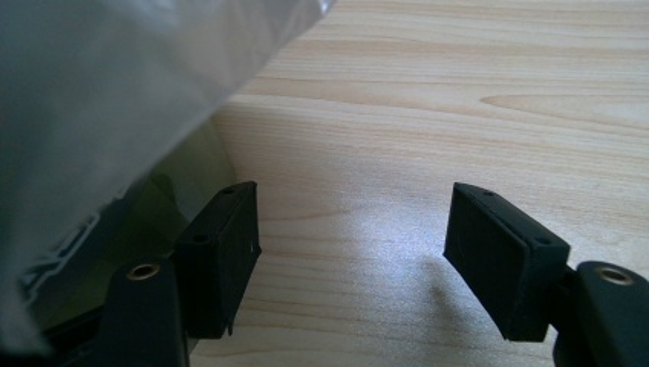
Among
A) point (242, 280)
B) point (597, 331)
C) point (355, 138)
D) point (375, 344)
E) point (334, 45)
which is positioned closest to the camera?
point (597, 331)

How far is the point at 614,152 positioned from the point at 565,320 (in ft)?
0.357

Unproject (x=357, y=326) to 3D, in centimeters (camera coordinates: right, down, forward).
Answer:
(1.2, 4.9, 11.4)

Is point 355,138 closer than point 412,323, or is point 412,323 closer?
point 412,323

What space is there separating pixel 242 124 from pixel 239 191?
83 millimetres

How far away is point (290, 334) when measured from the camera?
11.5 cm

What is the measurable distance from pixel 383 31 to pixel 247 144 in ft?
0.329

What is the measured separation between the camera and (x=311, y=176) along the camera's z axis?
14.6cm

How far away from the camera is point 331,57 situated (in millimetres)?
181

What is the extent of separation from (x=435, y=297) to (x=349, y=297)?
3.0 centimetres

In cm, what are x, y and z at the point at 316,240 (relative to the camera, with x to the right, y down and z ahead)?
(-0.3, 2.3, 13.1)

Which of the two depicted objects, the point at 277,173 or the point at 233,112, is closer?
the point at 277,173

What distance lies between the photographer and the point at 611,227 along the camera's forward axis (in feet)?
0.394

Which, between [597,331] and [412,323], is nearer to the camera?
[597,331]

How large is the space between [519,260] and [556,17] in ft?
0.564

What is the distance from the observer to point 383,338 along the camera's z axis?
112mm

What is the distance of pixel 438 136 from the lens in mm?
148

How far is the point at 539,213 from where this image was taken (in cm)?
12.6

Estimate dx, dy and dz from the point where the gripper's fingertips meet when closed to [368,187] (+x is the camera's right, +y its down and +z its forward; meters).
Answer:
(0.010, -0.005, 0.028)

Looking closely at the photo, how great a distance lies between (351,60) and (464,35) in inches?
2.43

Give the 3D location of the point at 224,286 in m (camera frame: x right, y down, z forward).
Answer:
(-0.021, 0.022, 0.070)

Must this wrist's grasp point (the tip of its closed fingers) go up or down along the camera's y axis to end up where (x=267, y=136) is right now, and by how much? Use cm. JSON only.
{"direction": "up", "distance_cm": 2.9}

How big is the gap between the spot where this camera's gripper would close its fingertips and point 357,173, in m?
0.034

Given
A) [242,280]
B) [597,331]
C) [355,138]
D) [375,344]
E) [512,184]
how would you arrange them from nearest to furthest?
[597,331] → [242,280] → [375,344] → [512,184] → [355,138]

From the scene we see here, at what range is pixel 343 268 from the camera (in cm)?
12.5

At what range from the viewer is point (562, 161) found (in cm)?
13.5

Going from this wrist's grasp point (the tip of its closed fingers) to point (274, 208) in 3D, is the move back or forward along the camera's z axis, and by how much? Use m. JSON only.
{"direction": "forward", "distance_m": 0.028}
